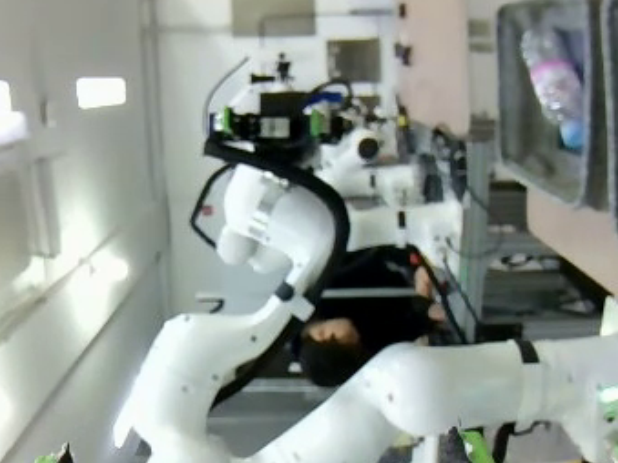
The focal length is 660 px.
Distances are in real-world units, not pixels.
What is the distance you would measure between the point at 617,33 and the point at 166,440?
720mm

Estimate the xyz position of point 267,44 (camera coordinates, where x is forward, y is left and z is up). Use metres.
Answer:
(5.656, 0.336, 1.624)

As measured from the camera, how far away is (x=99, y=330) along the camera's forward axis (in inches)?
153.67

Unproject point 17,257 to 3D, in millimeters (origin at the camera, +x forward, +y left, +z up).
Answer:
(2946, 1369, -113)

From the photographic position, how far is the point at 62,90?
3574mm

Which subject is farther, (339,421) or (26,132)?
(26,132)

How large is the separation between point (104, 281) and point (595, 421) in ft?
11.89

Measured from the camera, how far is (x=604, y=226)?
2.379ft

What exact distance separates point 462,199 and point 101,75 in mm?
3077

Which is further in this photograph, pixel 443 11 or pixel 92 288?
pixel 92 288

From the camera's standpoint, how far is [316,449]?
2.817 feet

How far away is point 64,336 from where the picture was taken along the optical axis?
3406 mm

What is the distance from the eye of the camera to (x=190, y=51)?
18.314ft

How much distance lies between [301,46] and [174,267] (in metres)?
2.23

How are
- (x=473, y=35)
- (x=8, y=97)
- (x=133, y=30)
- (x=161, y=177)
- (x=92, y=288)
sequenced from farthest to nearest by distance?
(x=161, y=177) → (x=133, y=30) → (x=92, y=288) → (x=8, y=97) → (x=473, y=35)

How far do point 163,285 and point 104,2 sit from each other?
8.121 feet

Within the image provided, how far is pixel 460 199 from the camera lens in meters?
1.84

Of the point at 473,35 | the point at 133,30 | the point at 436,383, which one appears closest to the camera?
the point at 436,383

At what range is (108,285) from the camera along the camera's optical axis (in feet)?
13.43

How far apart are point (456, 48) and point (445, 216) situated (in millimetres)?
475

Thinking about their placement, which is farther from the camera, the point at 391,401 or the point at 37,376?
the point at 37,376

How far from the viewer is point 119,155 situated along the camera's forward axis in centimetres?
449.6

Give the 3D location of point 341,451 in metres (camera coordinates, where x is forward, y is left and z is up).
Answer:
(0.851, -0.048, -0.288)
